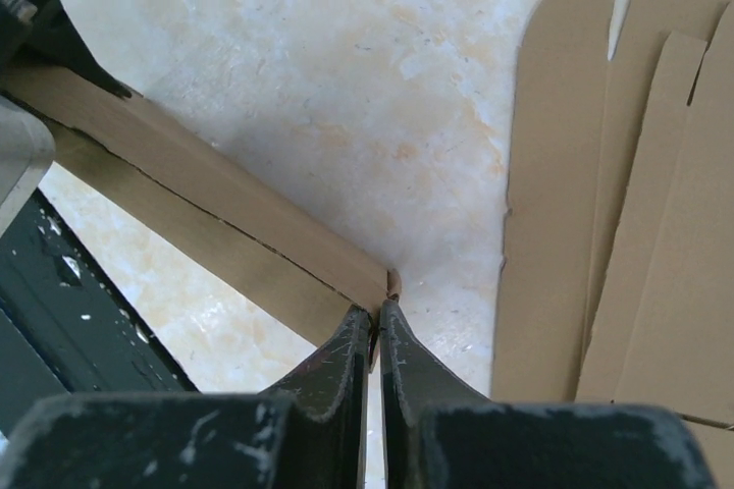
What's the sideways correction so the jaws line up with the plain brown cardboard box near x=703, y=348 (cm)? Roughly 21 centimeters to the right.
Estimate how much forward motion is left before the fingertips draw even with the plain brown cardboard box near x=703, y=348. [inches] 2 inches more.
